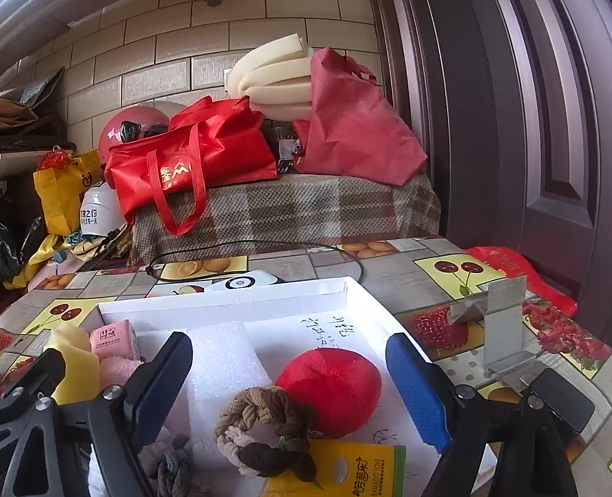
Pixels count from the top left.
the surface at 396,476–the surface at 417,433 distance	2.3 inches
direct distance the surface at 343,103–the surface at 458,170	12.5 inches
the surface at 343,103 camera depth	21.5 inches
